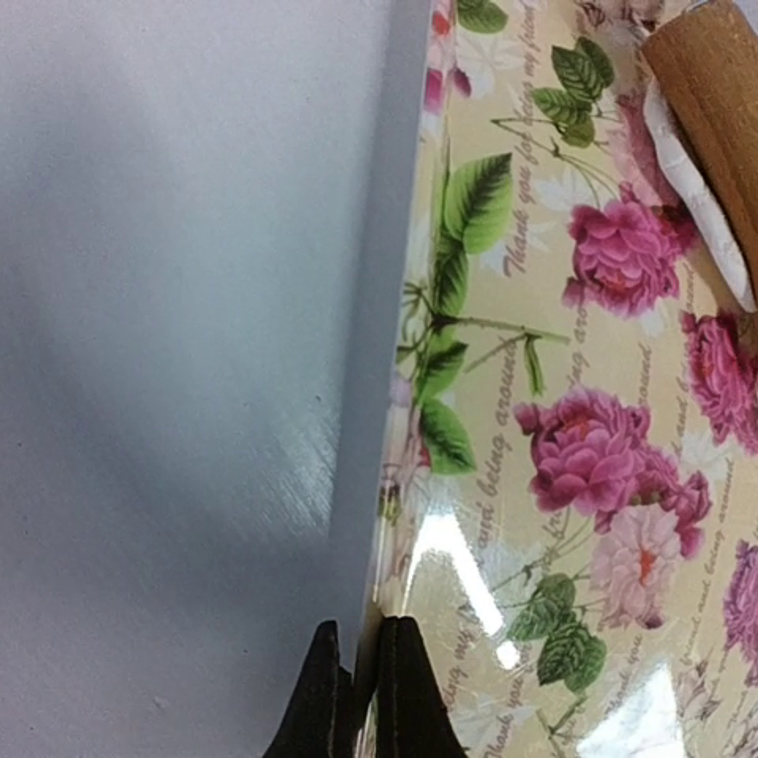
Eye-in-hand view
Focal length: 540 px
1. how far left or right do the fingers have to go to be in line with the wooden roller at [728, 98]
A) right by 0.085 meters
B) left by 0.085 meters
A
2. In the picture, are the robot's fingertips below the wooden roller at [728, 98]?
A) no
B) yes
B
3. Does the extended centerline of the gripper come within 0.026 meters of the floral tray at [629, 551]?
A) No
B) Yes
A
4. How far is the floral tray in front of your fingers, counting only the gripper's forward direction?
0.022 meters
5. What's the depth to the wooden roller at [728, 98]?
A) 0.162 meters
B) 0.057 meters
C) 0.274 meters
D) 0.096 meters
D
